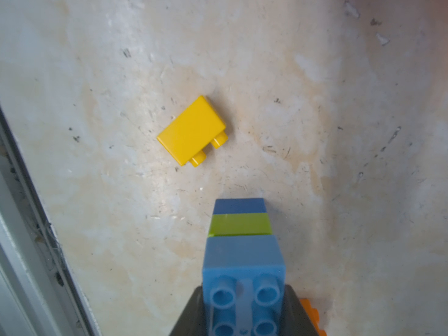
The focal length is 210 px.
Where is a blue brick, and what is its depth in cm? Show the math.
Location: (225, 205)
Endpoints: (214, 206), (265, 205)
Size in the image = sqrt((265 - 214)^2 + (206 - 205)^2) = 51 px
Real size: about 3.0 cm
Distance from the camera = focal length * real size / size in the image = 210 * 3.0 / 51 = 12.4 cm
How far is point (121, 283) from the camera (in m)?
0.151
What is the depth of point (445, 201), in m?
0.136
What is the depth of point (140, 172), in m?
0.126
